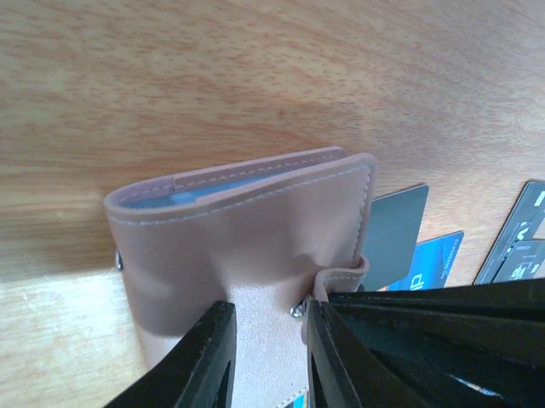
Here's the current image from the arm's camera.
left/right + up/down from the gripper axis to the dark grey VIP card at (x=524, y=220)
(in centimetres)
16.8 cm to the right and 3.6 cm down

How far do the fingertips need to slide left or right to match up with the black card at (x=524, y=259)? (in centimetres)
19.3 cm to the right

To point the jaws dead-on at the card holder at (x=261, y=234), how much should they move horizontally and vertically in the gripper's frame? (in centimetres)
0.3 cm to the left and 2.4 cm up

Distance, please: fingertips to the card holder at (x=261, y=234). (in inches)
roughly 1.0 in

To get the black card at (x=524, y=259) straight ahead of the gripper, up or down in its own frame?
down

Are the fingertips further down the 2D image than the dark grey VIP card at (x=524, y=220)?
yes

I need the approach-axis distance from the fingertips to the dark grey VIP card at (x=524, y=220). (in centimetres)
roughly 12.5 cm

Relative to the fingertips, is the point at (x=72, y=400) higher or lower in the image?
lower

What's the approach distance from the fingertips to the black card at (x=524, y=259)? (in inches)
roughly 5.6 in

